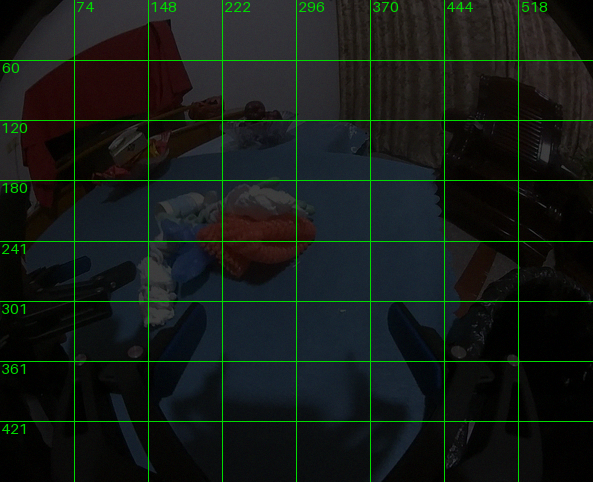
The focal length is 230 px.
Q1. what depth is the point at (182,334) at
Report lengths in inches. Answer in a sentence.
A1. Looking through the camera, the point at (182,334) is about 3.2 in away.

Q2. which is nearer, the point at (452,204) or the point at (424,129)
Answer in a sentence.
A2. From the camera's viewpoint, the closer of the point at (452,204) and the point at (424,129) is the point at (452,204).

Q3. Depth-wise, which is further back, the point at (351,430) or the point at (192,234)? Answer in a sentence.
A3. Ranking the point at (351,430) and the point at (192,234) by depth, the farther comes out as the point at (192,234).

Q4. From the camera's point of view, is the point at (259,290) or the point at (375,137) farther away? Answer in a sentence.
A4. For the point at (375,137) versus the point at (259,290), the deeper object is the point at (375,137).

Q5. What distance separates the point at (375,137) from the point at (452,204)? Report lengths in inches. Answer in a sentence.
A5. A straight line from the point at (375,137) to the point at (452,204) would be 54.4 in long.

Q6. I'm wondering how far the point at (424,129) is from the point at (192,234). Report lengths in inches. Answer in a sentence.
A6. Between the point at (192,234) and the point at (424,129), the distance is 84.6 in.

